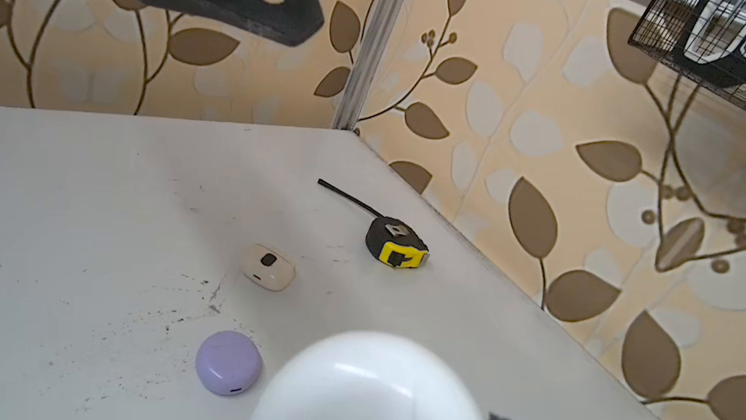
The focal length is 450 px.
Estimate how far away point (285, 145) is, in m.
0.762
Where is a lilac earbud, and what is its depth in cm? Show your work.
Pixel: (230, 362)
Opposite edges: (210, 336), (245, 389)
Span in the image = sqrt((245 - 210)^2 + (389 - 336)^2) = 64 px
Physical span ≈ 4.9 cm
Depth = focal length * physical span / span in the image = 450 * 4.9 / 64 = 34.5 cm
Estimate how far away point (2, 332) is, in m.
0.323
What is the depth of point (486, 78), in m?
0.735
